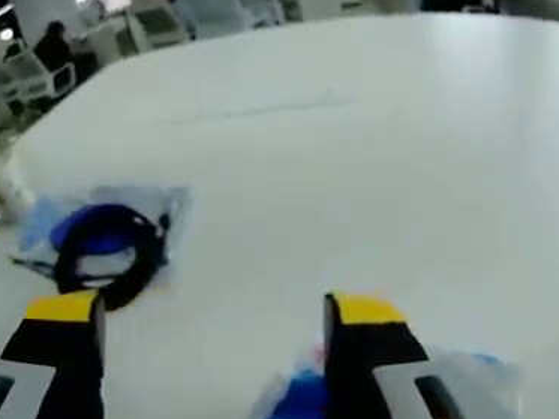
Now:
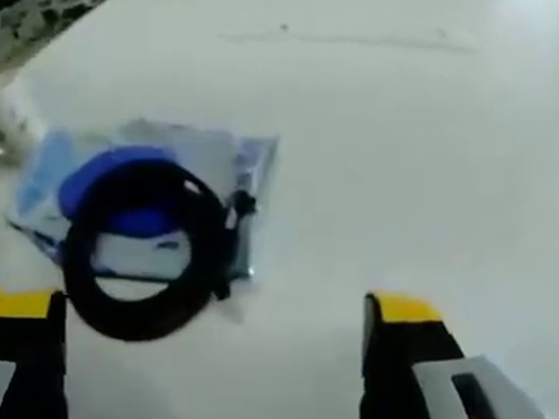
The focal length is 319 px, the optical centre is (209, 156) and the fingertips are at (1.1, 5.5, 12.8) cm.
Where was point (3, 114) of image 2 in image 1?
[3, 184]
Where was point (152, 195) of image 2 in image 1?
[112, 228]
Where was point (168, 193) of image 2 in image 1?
[122, 226]
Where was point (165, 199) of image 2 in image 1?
[121, 229]
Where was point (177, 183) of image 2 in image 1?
[129, 219]
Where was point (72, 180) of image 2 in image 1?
[58, 227]
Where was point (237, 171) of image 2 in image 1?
[166, 207]
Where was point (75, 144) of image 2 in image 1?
[58, 205]
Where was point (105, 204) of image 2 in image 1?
[81, 238]
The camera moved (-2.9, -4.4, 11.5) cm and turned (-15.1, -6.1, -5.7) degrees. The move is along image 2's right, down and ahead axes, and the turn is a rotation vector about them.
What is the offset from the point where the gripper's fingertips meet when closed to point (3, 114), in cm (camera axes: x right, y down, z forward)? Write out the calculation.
In image 1: (3, 184)
Lens distortion: too large to triangulate
Depth by eye ≈ 25.8 cm
Right of the camera ≈ -19.9 cm
Down from the camera ≈ -4.1 cm
Offset = (right, down, depth) - fingertips = (-19.9, -4.1, 25.8) - (1.1, 5.5, 12.8) = (-21.0, -9.6, 13.0) cm
Between the fingers? no
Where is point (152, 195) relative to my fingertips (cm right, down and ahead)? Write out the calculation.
In image 1: (112, 228)
Lens distortion: too large to triangulate
Depth by eye ≈ 20.1 cm
Right of the camera = (x - centre x) * depth / focal length = (152 - 209) * 20.1 / 319 = -3.6 cm
Down from the camera = (y - centre y) * depth / focal length = (195 - 156) * 20.1 / 319 = 2.5 cm
Offset = (right, down, depth) - fingertips = (-3.6, 2.5, 20.1) - (1.1, 5.5, 12.8) = (-4.7, -3.0, 7.3) cm
Between the fingers? no
